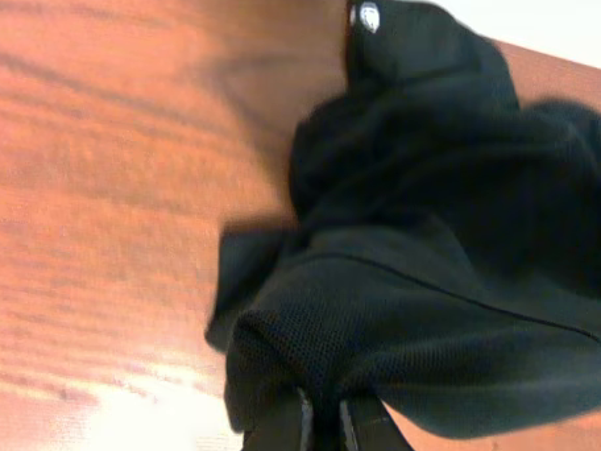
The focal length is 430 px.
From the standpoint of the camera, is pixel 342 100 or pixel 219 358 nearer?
pixel 219 358

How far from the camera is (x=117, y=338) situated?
0.318 metres

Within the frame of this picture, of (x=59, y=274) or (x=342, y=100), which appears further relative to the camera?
(x=342, y=100)

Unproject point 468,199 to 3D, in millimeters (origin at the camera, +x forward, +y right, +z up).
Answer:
(360, 145, 22)

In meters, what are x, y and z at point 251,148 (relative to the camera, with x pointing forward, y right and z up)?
(0.345, -0.039, 0.061)

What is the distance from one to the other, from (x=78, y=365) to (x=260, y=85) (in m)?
0.251

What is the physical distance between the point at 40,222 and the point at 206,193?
11.8 cm

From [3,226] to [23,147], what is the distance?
5.8 cm

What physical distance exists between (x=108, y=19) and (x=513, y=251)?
375 mm

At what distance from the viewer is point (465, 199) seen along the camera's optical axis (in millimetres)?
359

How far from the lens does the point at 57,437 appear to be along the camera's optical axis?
12.06 inches

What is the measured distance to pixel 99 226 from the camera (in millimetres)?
323

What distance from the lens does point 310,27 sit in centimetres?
36.1

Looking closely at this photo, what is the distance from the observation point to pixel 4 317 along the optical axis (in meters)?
0.308

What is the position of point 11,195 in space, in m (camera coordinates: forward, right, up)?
(0.315, -0.205, 0.021)

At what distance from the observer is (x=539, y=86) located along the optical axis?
0.394 m

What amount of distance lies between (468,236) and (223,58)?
248mm

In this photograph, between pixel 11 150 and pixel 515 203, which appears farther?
pixel 515 203

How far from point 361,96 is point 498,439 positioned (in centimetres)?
31.8

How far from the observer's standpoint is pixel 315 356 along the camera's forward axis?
9.1 cm

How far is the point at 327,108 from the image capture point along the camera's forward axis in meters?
0.357
